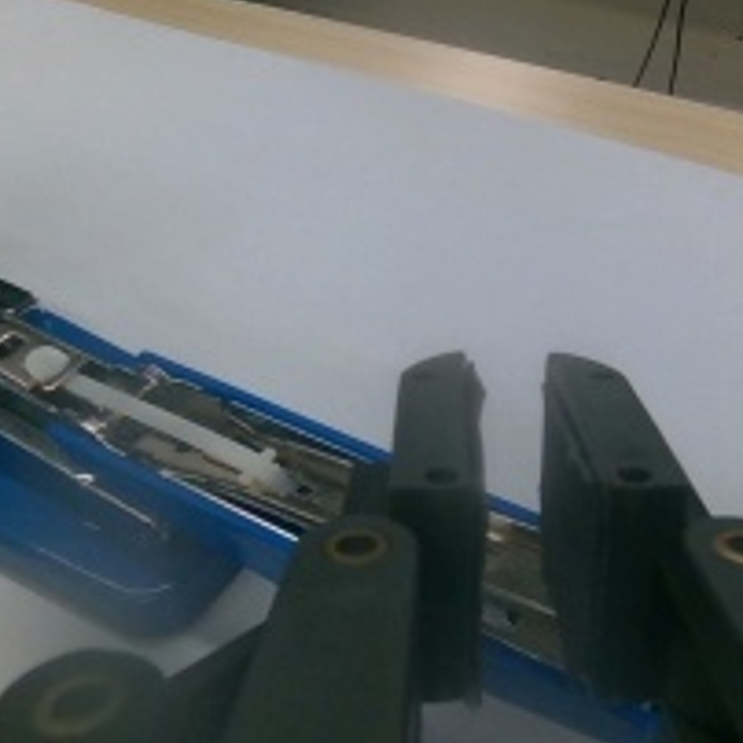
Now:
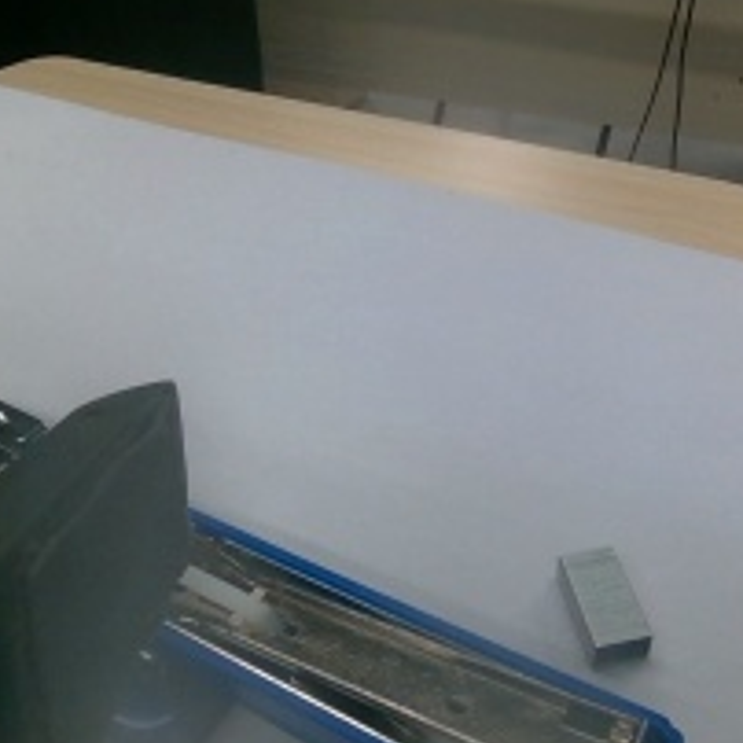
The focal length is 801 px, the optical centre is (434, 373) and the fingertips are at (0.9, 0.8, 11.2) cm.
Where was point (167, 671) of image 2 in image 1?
[169, 536]
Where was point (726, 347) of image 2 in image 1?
[734, 257]
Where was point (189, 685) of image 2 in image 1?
[189, 554]
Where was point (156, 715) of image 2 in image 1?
[153, 583]
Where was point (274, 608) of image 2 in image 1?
[285, 469]
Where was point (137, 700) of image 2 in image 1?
[133, 568]
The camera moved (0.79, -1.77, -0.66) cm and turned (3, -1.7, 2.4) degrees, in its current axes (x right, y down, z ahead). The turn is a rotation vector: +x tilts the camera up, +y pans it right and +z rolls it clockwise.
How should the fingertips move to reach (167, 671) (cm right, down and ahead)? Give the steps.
In image 1: (169, 536)
Lens distortion: small
With the camera's turn undone = (169, 536) rotated by (-3, 1.7, -2.4) degrees = (200, 589)
Parallax in y = 589 - 671 = -82 px
Pixels from centre = 589 - 373 = 216 px
Depth = (focal length * move down - pixels from centre * move ahead) / parallax = (801 * (-1.77) - 216 * (-0.66)) / (-82) = (-1417.77 - (-142.56)) / (-82) = -1275.21 / (-82) = 15.6 cm
Right of the camera = (x - centre x) * depth / focal length = (167 - 434) * 15.6 / 801 = -5.2 cm
Down from the camera = (y - centre y) * depth / focal length = (671 - 373) * 15.6 / 801 = 5.8 cm
From the fingertips = (right, down, depth) - fingertips = (-5.2, 5.8, 15.6) - (0.9, 0.8, 11.2) = (-6.1, 5.0, 4.4) cm
Would the fingertips close on that exact spot? no
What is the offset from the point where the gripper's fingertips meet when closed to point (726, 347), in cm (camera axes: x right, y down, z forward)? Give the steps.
In image 1: (734, 257)
Lens distortion: small
With the camera's turn undone = (734, 257) rotated by (-3, 1.7, -2.4) degrees = (755, 285)
Parallax in y = 285 - 347 = -62 px
Pixels from centre = 285 - 373 = -88 px
Depth = (focal length * move down - pixels from centre * move ahead) / parallax = (801 * (-1.77) - (-88) * (-0.66)) / (-62) = (-1417.77 - 58.08) / (-62) = -1475.85 / (-62) = 23.8 cm
Right of the camera = (x - centre x) * depth / focal length = (726 - 434) * 23.8 / 801 = 8.7 cm
Down from the camera = (y - centre y) * depth / focal length = (347 - 373) * 23.8 / 801 = -0.8 cm
From the fingertips = (right, down, depth) - fingertips = (8.7, -0.8, 23.8) - (0.9, 0.8, 11.2) = (7.8, -1.6, 12.6) cm
Would the fingertips close on that exact spot? no
